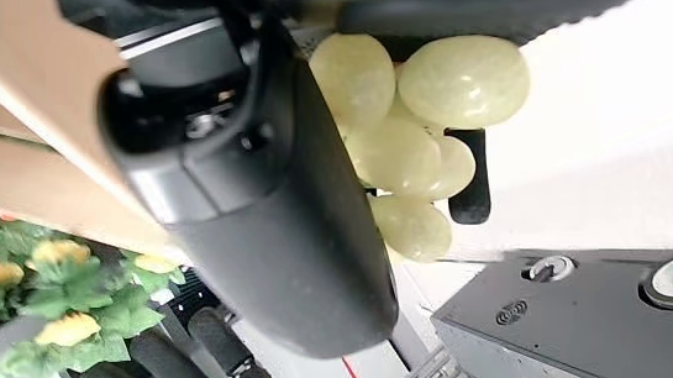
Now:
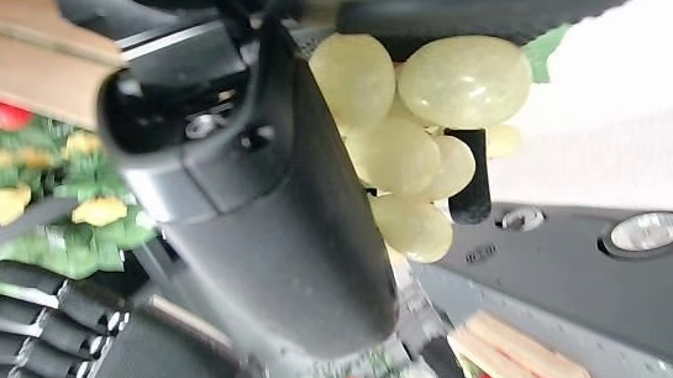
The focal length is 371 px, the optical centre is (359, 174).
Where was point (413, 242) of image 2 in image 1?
moved
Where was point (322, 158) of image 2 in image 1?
on the gripper
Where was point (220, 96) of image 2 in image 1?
on the gripper
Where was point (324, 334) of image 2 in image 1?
on the gripper
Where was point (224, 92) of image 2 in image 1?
on the gripper
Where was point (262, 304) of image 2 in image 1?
on the gripper
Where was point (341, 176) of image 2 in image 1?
on the gripper
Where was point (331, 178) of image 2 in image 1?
on the gripper
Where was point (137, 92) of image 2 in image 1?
on the gripper
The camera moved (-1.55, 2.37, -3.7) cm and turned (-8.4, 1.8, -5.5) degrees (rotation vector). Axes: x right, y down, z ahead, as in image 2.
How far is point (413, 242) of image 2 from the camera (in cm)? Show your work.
In image 1: it moved, so can't triangulate
Estimated depth ≈ 11.3 cm
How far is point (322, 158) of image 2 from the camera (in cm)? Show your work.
In image 1: it moves with the camera, so can't triangulate
Estimated depth ≈ 6.4 cm
